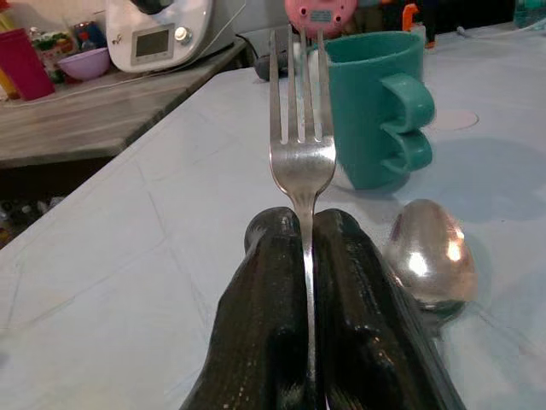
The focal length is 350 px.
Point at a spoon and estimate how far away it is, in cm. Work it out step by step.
Position in the image: (427, 253)
Opposite edges: (398, 214), (466, 302)
Size in the image = sqrt((466 - 398)**2 + (302 - 214)**2) = 111 px
Physical size ~ 5.5 cm
Depth = focal length * physical size / size in the image = 350 * 5.5 / 111 = 17.3 cm
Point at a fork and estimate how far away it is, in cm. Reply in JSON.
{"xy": [304, 166], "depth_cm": 11.7}
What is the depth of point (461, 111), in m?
0.330
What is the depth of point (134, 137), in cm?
49.4
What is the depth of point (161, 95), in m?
0.653
